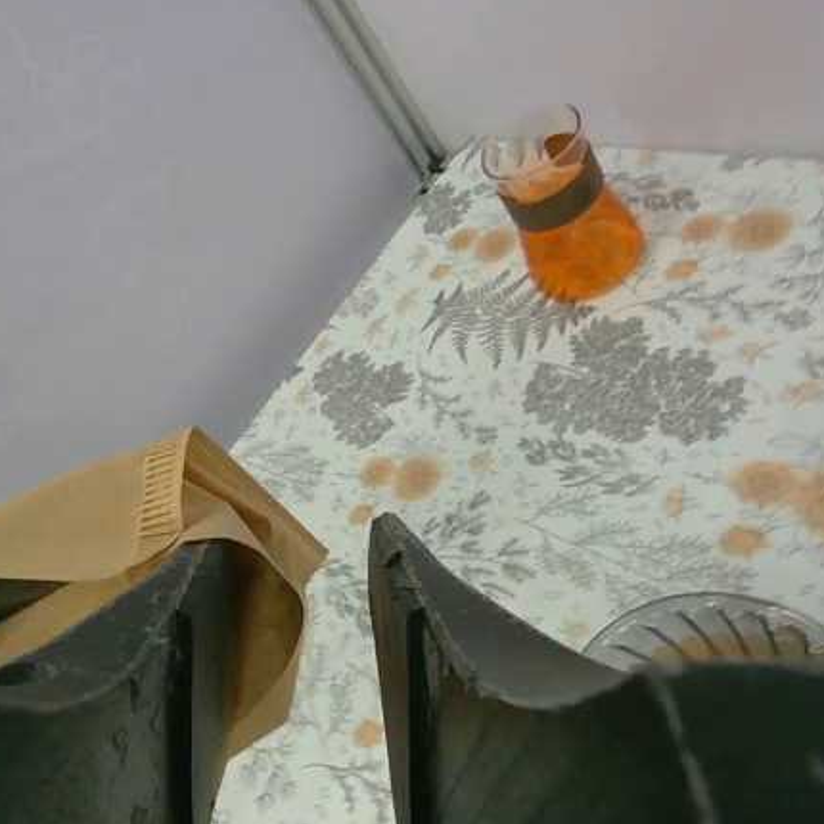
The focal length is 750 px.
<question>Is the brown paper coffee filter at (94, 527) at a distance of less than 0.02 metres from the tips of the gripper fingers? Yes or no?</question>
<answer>no</answer>
